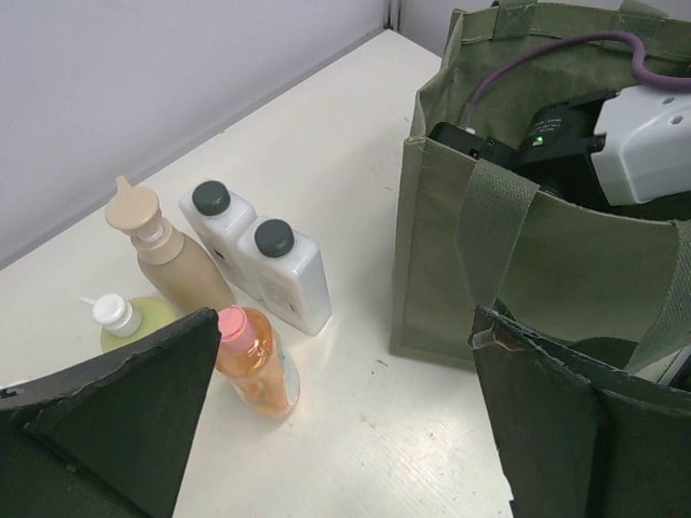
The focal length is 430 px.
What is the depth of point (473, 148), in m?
0.34
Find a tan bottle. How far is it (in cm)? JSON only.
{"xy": [167, 259], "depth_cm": 42.4}
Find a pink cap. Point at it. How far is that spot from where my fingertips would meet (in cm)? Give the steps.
Where the fingertips would meet: pixel (346, 314), depth ≈ 14.9 cm
Pink cap: pixel (234, 327), depth ≈ 32.0 cm
Ahead = object depth - fingertip depth = 32.0 - 14.9 = 17.1 cm
Right of the fingertips ≈ -8.4 cm
Down from the fingertips ≈ 3.0 cm
Total distance = √(ahead² + right² + down²) = √(17.1² + (-8.4)² + 3.0²) = 19.3 cm
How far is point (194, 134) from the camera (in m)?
0.71
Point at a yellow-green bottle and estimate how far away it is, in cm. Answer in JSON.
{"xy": [138, 322], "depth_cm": 40.0}
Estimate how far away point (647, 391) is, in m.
0.08
